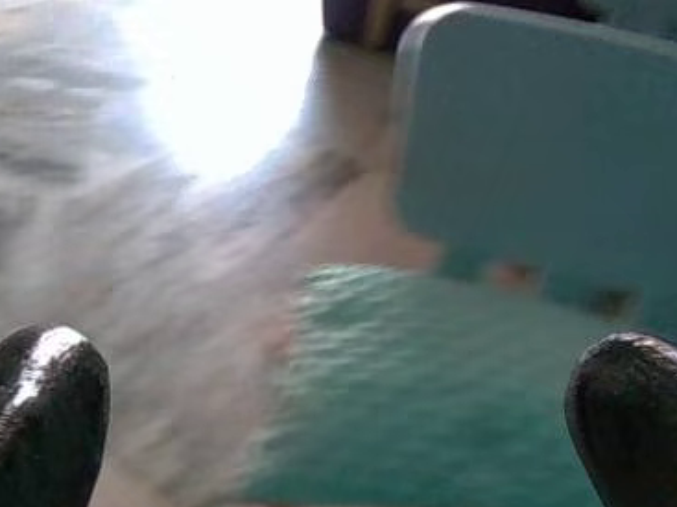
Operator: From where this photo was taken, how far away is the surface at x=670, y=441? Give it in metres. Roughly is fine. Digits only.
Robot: 0.08
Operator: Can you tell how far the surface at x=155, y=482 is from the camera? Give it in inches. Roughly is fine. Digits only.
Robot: 38
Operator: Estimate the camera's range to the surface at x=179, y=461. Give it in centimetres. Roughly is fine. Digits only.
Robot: 100
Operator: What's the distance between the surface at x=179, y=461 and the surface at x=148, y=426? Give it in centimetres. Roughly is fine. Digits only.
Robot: 7
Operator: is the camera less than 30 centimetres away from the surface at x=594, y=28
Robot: no
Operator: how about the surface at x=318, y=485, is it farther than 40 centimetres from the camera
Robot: yes
